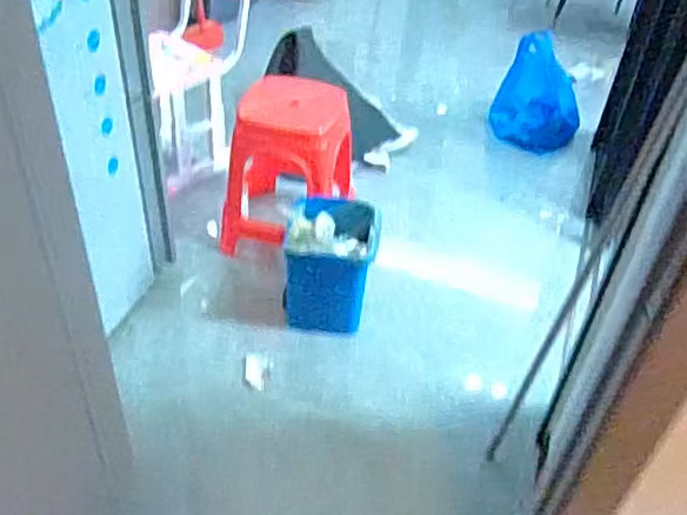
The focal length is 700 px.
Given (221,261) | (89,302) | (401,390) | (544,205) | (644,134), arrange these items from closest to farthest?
(644,134) < (89,302) < (401,390) < (221,261) < (544,205)

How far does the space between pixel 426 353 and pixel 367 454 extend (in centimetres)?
34.5

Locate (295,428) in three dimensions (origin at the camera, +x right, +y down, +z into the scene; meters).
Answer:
(-0.112, 0.403, 1.654)

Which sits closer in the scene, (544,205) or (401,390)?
(401,390)

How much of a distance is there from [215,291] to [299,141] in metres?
0.607

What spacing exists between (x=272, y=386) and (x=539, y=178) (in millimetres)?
1552

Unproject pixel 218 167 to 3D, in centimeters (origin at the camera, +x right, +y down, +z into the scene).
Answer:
(-43.2, -31.0, 242.6)

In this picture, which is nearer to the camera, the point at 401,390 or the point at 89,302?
the point at 89,302

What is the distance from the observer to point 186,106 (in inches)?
88.01

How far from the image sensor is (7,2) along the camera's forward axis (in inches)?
33.04

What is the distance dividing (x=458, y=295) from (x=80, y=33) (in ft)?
3.622

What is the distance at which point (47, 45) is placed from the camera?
1363 millimetres

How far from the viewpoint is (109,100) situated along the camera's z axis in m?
1.547

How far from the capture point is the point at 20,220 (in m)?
0.953

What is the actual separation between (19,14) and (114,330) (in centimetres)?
106.4

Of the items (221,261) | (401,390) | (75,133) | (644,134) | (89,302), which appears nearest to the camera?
(644,134)

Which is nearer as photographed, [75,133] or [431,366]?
[75,133]

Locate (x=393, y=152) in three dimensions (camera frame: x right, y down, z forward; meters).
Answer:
(0.192, -0.405, 2.704)

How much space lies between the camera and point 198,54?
90.53 inches

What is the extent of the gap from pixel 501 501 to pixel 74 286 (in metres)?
0.986

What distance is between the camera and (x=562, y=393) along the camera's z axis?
148.9 cm

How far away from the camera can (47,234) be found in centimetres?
102.1

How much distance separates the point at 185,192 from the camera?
91.60 inches
